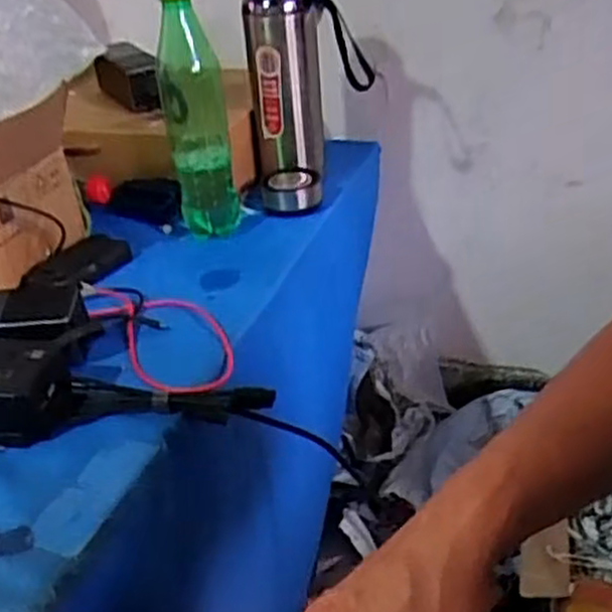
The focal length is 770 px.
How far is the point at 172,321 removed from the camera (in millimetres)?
704

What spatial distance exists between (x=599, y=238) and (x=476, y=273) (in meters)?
0.166

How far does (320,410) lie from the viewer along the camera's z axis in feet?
3.403

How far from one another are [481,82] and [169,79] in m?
0.384

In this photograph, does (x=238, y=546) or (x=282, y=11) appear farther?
(x=282, y=11)

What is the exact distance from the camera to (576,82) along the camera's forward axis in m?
0.976

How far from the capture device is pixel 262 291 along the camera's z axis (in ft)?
2.459

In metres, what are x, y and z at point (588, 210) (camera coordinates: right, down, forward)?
(0.372, -0.117, 1.037)

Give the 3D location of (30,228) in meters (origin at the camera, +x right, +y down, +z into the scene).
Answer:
(-0.261, -0.066, 0.775)

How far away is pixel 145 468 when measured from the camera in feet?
1.783

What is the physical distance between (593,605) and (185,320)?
58.6 cm

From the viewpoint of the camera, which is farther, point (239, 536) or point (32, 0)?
point (32, 0)

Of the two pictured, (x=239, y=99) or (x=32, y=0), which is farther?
(x=239, y=99)

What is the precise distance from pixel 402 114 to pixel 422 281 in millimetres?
220

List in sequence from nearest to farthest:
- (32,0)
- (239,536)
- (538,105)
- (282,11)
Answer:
(239,536) < (32,0) < (282,11) < (538,105)

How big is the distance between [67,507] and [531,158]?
30.07 inches

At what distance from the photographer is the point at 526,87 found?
0.999 meters

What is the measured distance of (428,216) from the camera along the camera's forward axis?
43.02 inches

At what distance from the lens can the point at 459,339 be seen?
1132 mm

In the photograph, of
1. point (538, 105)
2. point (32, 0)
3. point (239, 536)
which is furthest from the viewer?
point (538, 105)

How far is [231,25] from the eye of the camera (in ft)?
3.530

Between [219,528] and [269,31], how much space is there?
0.517 meters

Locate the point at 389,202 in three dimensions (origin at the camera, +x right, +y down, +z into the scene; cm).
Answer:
(11.6, -13.2, 110.1)
